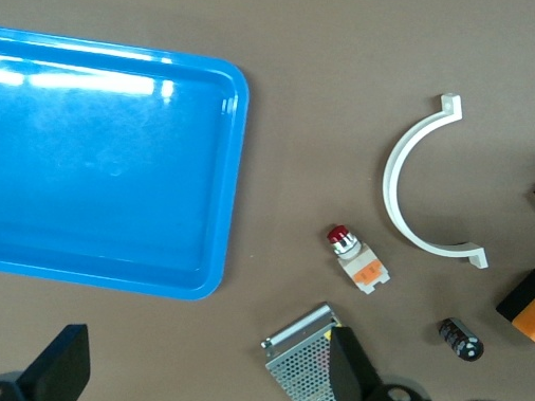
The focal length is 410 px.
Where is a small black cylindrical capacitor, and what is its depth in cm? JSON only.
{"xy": [458, 336], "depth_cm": 46.4}
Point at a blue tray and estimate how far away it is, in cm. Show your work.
Pixel: (87, 157)
Opposite edges: (59, 280), (93, 41)
Size in the image = √((93 - 59)² + (280 - 41)²) = 241 px
Physical size ≈ 26.3 cm
Distance from the camera = focal length × physical size / size in the image = 410 × 26.3 / 241 = 44.7 cm
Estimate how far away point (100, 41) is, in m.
0.439
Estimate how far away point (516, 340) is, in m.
0.503
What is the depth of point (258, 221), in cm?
47.7
